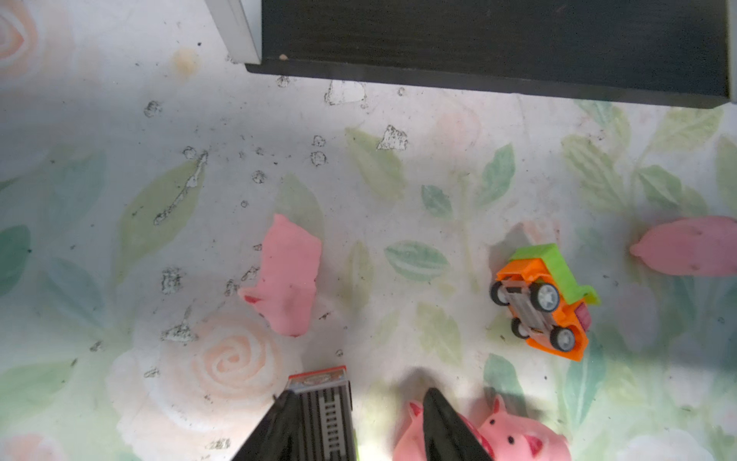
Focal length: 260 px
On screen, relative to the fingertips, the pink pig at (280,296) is higher.
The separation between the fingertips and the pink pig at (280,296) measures 4.5 cm.
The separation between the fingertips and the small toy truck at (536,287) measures 9.2 cm.
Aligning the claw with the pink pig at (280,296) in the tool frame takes 3.1 cm left and 2.6 cm up.
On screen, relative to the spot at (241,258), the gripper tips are lower.
